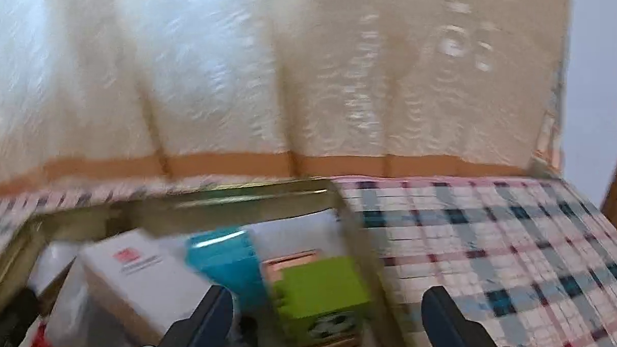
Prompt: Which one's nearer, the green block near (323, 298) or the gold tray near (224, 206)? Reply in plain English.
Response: From the camera's viewpoint, the closer of the green block near (323, 298) and the gold tray near (224, 206) is the green block.

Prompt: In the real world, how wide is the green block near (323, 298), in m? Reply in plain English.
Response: To grasp the green block near (323, 298), the gripper must open about 0.045 m.

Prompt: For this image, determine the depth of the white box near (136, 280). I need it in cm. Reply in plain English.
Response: Seen from the camera, the white box near (136, 280) lies at a depth of 12.4 cm.

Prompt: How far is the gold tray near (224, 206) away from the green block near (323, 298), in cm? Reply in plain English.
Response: From the gold tray near (224, 206) to the green block near (323, 298) it is 13.4 cm.

